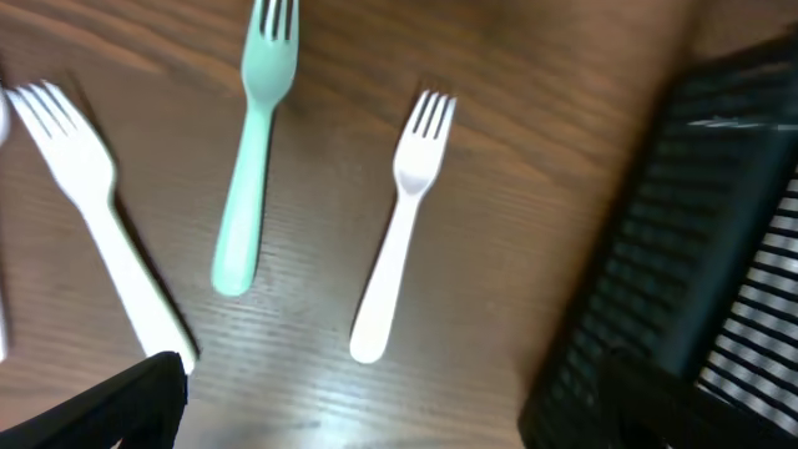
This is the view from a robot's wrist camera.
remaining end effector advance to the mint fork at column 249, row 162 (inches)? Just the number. 5.2
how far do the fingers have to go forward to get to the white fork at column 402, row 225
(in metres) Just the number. 0.139
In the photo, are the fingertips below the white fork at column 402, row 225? yep
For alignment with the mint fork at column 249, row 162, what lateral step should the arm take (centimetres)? 7.8 to the left
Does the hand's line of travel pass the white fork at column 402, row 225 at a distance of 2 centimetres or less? nope
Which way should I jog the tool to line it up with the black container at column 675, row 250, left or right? right
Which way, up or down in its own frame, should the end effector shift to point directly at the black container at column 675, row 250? down
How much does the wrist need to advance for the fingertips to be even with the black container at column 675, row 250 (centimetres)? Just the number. 10.8
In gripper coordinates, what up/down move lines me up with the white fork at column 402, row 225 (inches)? 1.2 down
